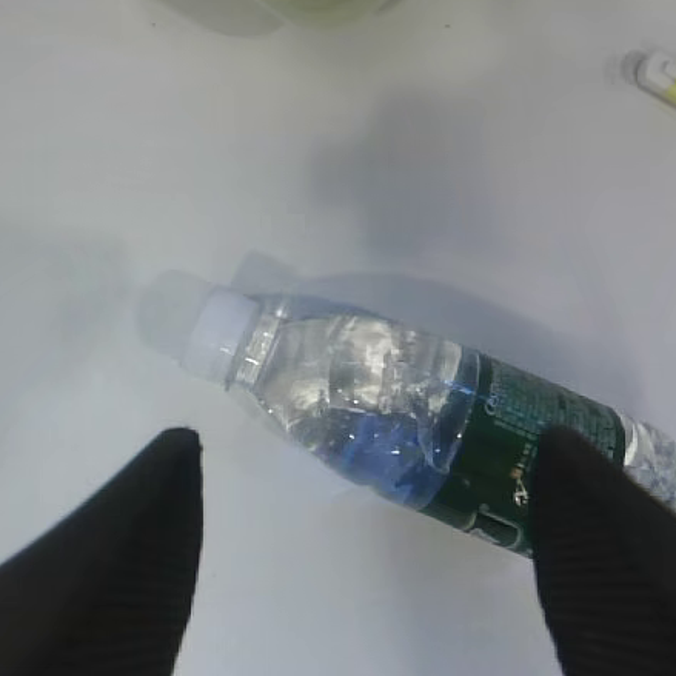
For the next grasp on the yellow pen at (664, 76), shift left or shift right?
right

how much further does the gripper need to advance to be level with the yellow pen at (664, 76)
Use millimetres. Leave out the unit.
228

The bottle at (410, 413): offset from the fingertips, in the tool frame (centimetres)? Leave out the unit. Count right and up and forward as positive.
[1.5, -5.7, 11.6]

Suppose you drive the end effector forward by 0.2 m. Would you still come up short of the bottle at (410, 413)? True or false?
false

